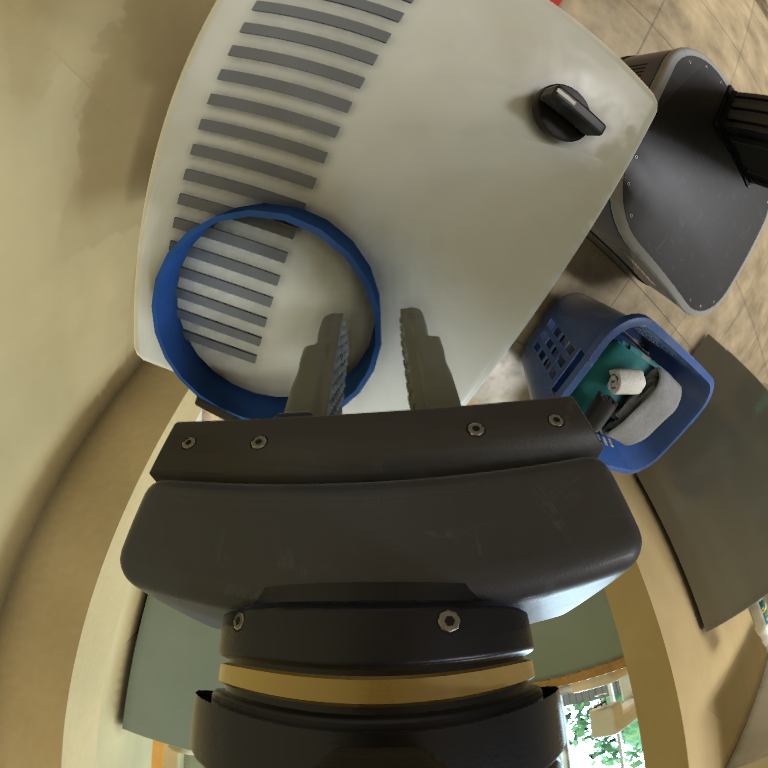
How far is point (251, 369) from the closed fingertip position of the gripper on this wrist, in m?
0.093

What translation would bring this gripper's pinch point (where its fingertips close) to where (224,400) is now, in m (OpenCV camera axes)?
(-0.098, 0.038, 0.035)

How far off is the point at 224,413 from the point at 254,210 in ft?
0.412

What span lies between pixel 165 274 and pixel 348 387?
0.123m

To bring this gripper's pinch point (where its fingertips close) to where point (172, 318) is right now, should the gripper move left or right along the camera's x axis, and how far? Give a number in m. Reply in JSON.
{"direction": "left", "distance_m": 0.123}

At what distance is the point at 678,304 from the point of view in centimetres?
47.2

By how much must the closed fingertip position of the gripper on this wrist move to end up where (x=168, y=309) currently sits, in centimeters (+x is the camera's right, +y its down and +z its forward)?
(-12.1, -1.6, -0.1)

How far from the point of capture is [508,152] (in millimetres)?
127

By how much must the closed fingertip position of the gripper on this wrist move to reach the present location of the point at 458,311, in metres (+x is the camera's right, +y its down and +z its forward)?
(0.048, -0.014, 0.022)

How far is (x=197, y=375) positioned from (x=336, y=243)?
12.5 cm

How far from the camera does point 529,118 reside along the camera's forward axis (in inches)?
4.51

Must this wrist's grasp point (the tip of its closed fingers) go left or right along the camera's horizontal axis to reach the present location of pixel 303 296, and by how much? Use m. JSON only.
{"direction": "left", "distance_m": 0.039}

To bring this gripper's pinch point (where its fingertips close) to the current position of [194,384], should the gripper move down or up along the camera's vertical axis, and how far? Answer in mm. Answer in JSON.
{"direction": "down", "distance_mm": 28}

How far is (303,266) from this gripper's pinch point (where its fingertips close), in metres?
0.051

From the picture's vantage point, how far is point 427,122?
12.0 cm

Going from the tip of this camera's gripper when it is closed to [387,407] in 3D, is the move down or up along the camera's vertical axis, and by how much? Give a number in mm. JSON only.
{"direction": "down", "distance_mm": 44}

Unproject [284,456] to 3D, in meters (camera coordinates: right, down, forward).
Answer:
(-0.022, 0.016, 0.069)

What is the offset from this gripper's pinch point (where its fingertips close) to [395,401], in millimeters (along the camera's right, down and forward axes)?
(13, 40, 62)

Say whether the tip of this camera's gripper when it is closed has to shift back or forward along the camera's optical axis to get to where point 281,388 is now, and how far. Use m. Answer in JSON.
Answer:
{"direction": "forward", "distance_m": 0.052}

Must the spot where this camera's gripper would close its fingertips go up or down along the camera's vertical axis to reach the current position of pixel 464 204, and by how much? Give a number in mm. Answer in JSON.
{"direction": "up", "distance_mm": 62}
